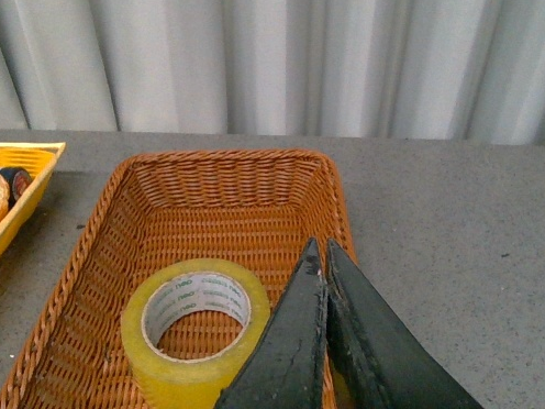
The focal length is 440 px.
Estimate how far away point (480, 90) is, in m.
0.670
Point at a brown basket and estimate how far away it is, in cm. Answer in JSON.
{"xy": [247, 208], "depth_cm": 50.7}
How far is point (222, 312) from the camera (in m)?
0.390
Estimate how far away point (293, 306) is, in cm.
7.6
